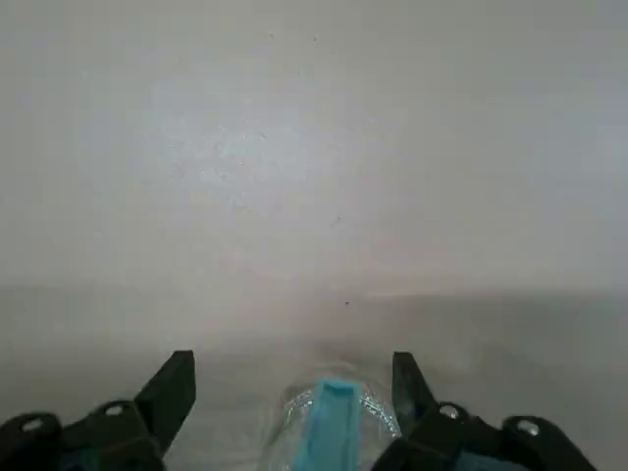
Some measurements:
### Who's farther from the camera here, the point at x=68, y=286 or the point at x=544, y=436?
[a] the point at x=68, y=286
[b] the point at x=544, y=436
[a] the point at x=68, y=286

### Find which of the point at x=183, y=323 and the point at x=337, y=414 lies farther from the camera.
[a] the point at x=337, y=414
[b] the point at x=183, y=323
[b] the point at x=183, y=323

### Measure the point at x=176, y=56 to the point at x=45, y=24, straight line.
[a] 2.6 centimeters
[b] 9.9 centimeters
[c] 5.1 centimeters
[b] 9.9 centimeters

